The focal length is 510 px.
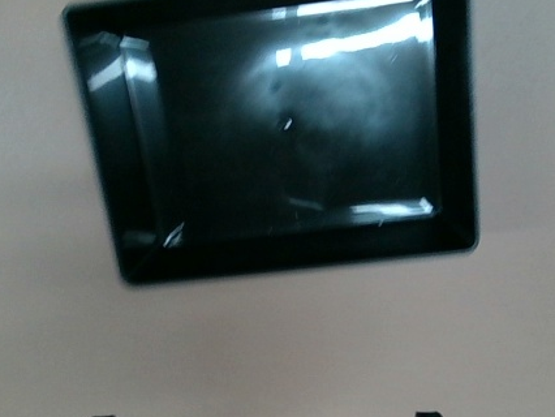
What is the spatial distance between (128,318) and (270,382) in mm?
182

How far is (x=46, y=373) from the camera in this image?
611 millimetres

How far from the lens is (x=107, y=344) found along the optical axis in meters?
0.595

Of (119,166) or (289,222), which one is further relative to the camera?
(289,222)

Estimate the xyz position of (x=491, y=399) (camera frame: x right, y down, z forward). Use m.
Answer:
(0.253, 0.225, 0.569)

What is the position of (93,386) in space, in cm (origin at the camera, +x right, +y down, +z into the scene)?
(-22.4, 21.7, 61.0)

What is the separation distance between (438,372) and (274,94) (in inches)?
14.25

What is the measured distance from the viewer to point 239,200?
0.543 meters

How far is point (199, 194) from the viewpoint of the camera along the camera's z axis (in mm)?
545

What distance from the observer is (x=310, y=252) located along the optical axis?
1.597ft

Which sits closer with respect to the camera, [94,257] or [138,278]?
[138,278]

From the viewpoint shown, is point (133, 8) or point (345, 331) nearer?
point (133, 8)

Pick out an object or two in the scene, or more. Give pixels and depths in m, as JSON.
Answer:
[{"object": "box", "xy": [278, 115], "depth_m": 0.518}]

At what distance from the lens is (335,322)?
0.564m

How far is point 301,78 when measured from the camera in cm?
50.7

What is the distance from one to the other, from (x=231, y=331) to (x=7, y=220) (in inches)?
10.91

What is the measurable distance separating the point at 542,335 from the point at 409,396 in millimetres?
167

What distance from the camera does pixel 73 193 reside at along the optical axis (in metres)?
0.555
